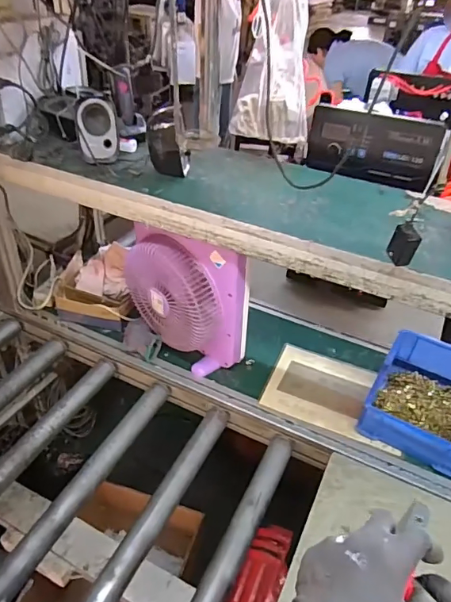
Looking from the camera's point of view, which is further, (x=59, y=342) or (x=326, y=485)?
(x=59, y=342)

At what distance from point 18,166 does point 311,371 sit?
0.768m

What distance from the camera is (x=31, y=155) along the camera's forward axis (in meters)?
0.925

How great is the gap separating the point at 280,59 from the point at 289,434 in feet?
2.471

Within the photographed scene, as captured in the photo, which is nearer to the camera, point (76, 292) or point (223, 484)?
point (76, 292)

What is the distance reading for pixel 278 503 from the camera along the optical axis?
1.206m

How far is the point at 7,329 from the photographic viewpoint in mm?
1164

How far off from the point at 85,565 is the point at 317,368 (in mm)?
663

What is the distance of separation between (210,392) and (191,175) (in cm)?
45.7

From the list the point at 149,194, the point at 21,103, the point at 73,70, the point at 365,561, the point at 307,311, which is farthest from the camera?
the point at 307,311

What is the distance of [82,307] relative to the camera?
1.130 m

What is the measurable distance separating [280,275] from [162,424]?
2.610 ft

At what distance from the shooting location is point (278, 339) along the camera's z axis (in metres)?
1.157

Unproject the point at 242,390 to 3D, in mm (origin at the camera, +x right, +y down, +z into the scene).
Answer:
(39, 202, 1012)

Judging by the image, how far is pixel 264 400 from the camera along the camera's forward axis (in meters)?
0.991

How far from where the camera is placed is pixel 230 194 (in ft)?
2.856

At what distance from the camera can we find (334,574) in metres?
0.318

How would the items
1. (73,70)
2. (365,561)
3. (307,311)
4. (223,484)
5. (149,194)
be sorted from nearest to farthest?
1. (365,561)
2. (149,194)
3. (73,70)
4. (307,311)
5. (223,484)

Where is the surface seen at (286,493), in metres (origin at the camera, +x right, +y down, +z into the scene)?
(0.164, 0.520, 1.198)

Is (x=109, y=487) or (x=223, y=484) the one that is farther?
(x=223, y=484)

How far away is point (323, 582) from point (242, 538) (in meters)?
0.494

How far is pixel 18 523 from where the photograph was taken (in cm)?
96.0

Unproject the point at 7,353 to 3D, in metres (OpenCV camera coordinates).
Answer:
(-0.656, 0.158, 1.330)
